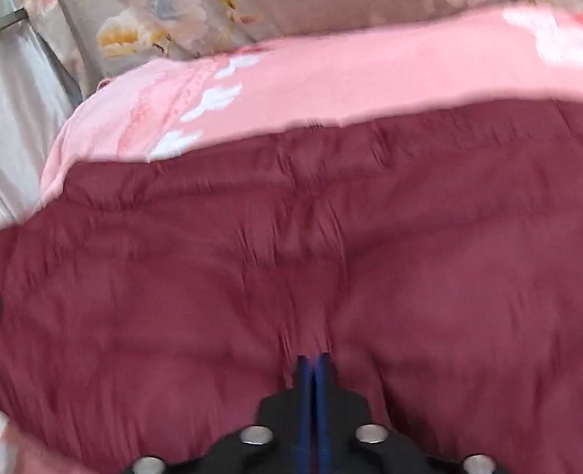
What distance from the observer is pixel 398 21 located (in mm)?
566

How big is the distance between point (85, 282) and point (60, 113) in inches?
28.15

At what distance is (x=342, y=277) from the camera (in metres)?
0.151

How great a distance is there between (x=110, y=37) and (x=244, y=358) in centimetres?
83.6

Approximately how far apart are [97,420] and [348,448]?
116mm

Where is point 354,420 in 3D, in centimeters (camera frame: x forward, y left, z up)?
(7.8, -1.6, -4.7)

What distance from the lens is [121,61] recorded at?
2.268 feet

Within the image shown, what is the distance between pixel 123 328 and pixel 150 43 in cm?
76.6

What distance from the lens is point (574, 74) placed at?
0.281 meters

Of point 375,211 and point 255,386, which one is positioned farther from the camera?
point 375,211

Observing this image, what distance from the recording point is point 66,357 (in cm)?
14.6

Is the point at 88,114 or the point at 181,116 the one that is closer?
the point at 181,116

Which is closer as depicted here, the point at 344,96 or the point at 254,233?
the point at 254,233

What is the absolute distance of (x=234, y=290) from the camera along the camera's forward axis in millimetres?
160

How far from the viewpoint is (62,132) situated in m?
0.643

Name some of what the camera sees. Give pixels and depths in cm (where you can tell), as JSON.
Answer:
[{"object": "dark red quilted garment", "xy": [424, 287]}, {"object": "pink blanket", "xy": [368, 69], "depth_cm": 42.7}]

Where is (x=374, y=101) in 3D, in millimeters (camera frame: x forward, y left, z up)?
(354, -88, 152)

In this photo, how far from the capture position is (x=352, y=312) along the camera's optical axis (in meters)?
0.132
